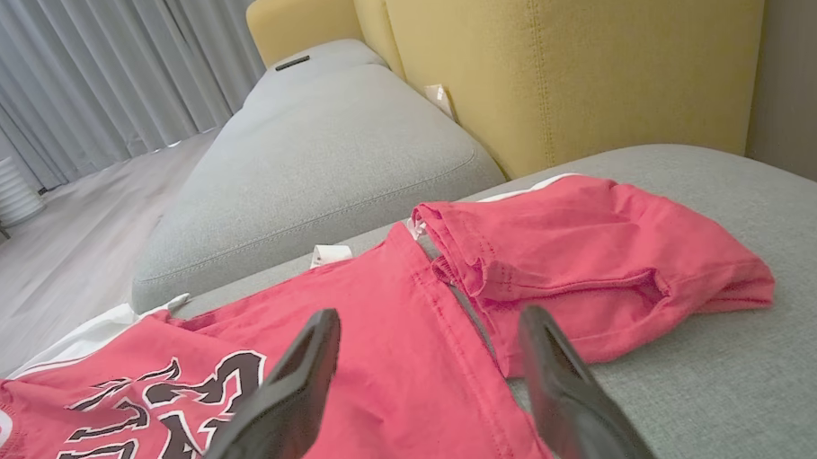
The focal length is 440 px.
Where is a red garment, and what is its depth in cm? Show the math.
Position in the image: (588, 248)
Edges: (464, 292), (735, 238)
Size in the image = sqrt((735 - 464)^2 + (292 - 238)^2) = 276 px
Actual size ≈ 14.7 cm
Depth = focal length * actual size / size in the image = 440 * 14.7 / 276 = 23.4 cm
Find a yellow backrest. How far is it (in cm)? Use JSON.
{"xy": [580, 28], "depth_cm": 46.3}
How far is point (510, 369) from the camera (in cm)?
21.5
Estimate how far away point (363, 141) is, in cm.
69.7
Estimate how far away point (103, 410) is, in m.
0.282
